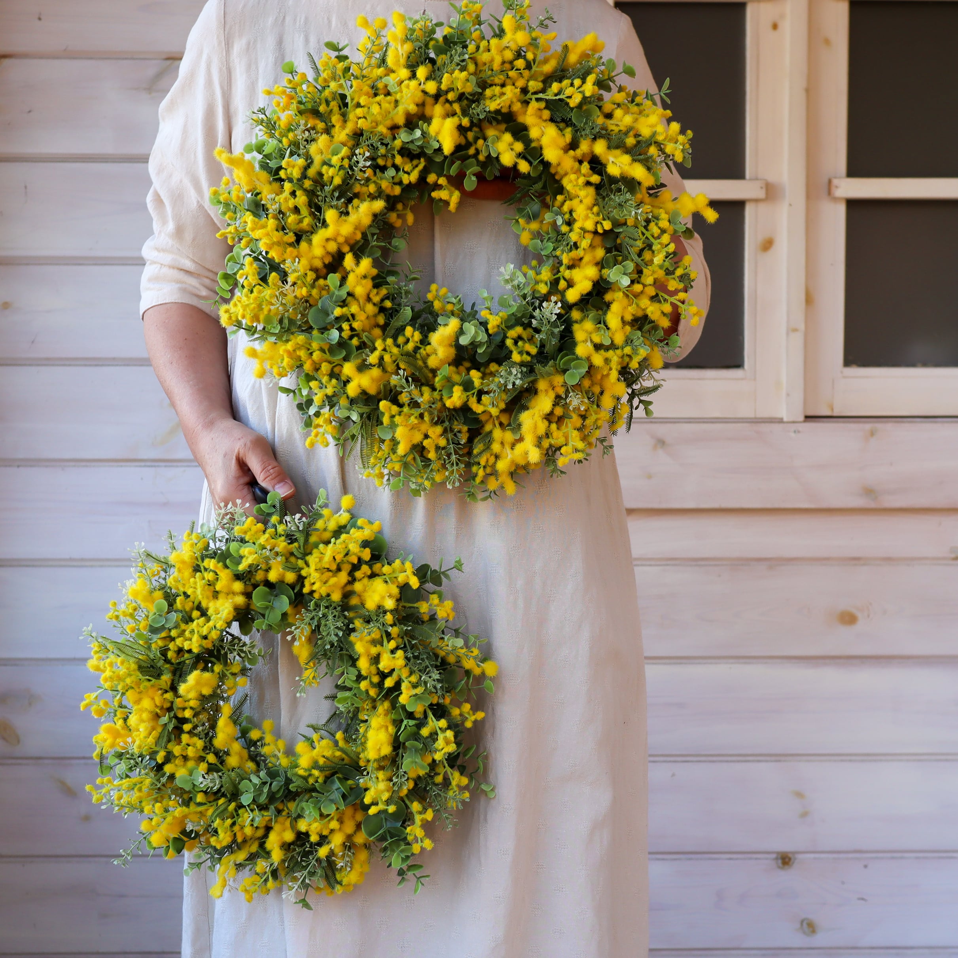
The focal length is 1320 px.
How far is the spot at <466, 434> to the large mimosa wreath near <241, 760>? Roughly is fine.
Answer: 0.4 m
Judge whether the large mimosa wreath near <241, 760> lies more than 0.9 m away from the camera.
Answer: yes
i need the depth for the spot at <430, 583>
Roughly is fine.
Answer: 1.3 m
